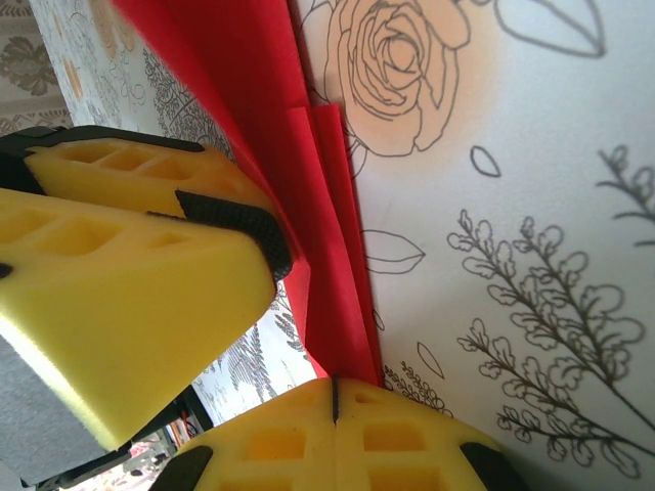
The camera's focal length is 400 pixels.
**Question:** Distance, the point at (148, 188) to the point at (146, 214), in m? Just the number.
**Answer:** 0.014

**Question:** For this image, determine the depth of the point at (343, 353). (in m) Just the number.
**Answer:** 0.089

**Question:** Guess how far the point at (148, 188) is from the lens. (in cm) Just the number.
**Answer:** 8.4

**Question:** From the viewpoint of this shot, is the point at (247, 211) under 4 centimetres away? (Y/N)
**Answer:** N.

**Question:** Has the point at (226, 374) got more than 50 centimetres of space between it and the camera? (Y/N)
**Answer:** N.

